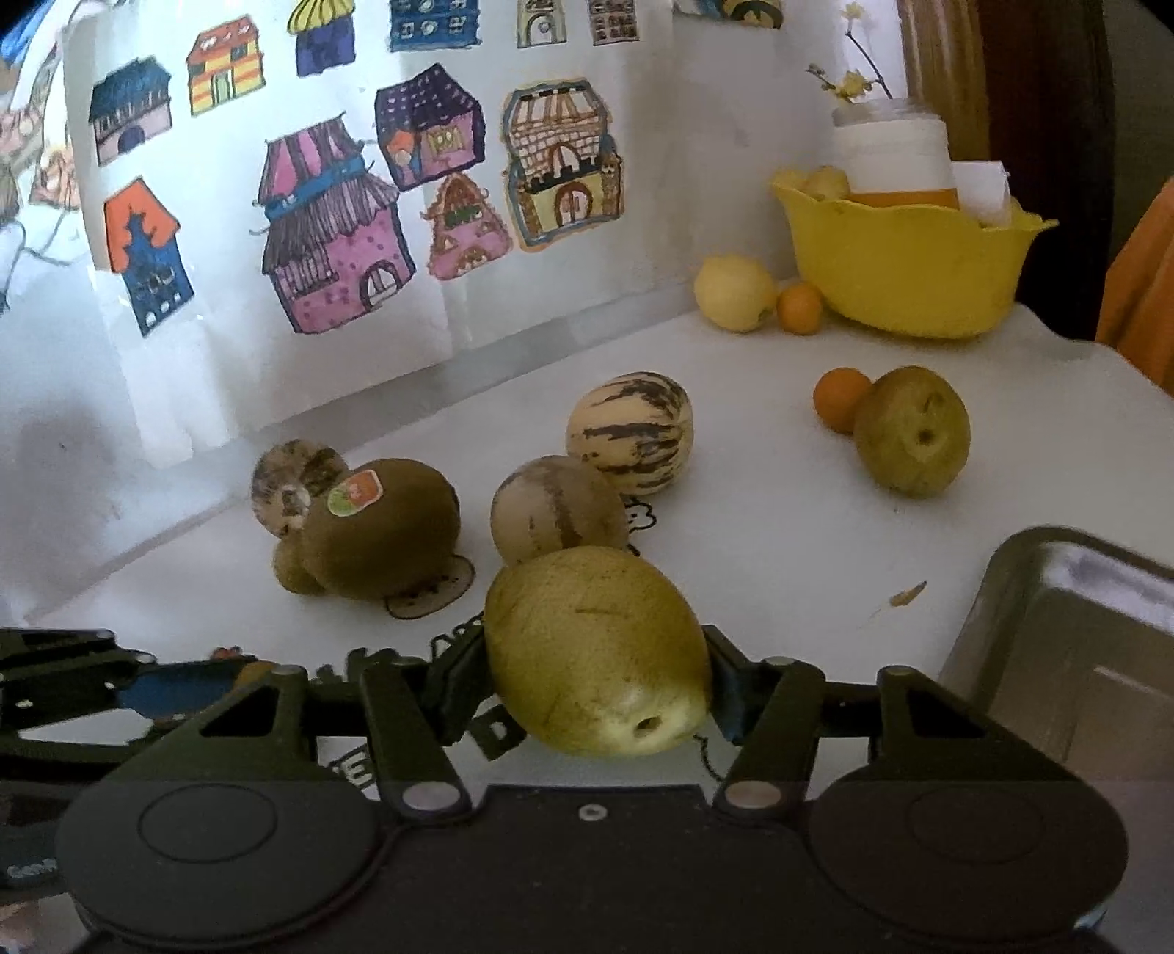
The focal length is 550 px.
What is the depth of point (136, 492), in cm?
23.7
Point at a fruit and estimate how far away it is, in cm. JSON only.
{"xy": [596, 647], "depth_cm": 10.5}
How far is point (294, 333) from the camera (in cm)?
24.9
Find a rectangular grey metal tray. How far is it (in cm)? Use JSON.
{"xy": [1045, 617], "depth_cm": 14.4}
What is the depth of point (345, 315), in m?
0.260
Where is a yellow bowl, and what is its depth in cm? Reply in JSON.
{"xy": [907, 269], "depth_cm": 27.0}
